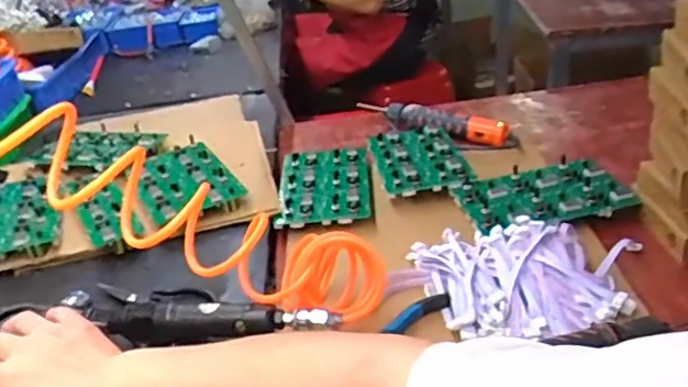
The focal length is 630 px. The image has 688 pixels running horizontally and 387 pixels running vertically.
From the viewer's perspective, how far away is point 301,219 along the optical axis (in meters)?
0.87

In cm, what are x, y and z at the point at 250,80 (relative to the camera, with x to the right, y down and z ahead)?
(-21.6, -25.9, 146.0)

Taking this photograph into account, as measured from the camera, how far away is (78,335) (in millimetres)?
463

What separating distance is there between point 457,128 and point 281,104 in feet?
1.15

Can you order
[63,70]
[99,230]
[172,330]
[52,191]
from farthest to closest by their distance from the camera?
[63,70]
[99,230]
[172,330]
[52,191]

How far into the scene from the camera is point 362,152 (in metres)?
1.04

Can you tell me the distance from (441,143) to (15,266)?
2.156ft

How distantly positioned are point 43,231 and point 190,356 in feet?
1.71

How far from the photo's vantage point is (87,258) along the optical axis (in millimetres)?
818

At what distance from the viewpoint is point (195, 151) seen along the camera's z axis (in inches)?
39.81

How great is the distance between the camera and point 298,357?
0.39 meters

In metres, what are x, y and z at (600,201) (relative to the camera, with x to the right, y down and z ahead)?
(0.345, 0.011, 0.852)

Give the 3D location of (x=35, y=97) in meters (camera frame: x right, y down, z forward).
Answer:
(-0.637, -0.199, 1.309)

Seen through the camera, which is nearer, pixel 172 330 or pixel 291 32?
pixel 172 330

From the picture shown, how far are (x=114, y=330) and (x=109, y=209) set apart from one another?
0.26m

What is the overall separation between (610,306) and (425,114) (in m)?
0.59

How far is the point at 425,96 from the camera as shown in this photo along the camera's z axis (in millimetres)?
2654

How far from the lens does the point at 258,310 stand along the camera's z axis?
638 mm

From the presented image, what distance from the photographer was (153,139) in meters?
1.09

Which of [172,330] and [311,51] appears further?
[311,51]

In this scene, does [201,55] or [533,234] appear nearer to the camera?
[533,234]

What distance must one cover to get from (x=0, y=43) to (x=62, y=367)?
43.97 inches

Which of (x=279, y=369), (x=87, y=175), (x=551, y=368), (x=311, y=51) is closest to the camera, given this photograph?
(x=551, y=368)
